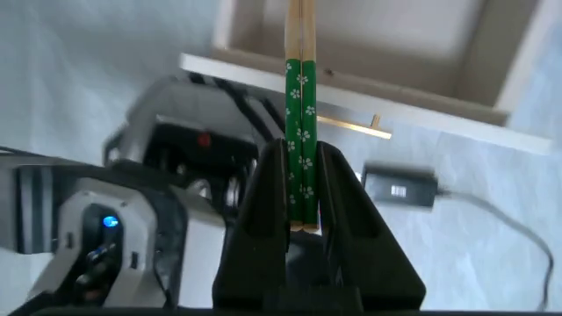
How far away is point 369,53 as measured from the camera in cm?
43.7

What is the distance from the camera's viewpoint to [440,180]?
0.806 m

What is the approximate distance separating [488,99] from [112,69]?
0.990 metres

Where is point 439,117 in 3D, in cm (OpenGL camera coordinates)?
(16.5, 4.2, -29.4)

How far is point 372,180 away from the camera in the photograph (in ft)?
2.684

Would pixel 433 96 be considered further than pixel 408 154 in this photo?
No

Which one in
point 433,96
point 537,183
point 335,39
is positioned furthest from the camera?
point 537,183

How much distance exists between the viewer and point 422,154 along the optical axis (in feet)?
2.675

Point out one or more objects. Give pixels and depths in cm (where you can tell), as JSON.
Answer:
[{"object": "drawer", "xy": [352, 83], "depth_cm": 32.8}, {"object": "chopsticks", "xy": [299, 104]}]

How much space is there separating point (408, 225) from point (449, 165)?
0.216 m

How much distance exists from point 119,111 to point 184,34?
0.355m

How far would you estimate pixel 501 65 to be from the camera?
1.020 ft

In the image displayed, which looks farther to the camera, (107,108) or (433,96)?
(107,108)

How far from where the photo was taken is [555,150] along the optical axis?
733mm

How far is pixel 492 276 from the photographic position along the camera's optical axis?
861mm

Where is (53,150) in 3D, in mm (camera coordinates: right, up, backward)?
(-868, 29, -1085)

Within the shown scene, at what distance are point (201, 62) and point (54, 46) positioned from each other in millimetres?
915

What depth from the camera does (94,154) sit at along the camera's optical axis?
104.0cm
